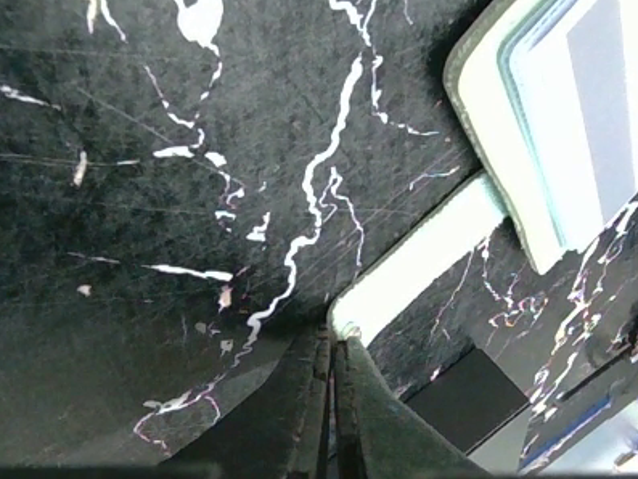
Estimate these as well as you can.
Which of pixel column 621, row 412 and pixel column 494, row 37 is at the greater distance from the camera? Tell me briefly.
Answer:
I think pixel column 621, row 412.
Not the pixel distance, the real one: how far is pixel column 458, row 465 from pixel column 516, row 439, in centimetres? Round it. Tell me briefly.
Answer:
Straight line: 16 cm.
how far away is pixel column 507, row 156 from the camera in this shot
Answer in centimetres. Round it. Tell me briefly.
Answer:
That's 14 cm.
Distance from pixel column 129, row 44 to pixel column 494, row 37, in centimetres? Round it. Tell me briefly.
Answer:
6 cm
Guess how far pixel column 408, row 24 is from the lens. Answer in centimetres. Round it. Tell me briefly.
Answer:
The camera is 10 cm from pixel column 408, row 24.
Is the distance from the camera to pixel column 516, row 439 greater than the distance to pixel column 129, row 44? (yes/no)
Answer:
yes
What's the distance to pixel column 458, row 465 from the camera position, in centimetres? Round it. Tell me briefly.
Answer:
Maybe 8 cm.
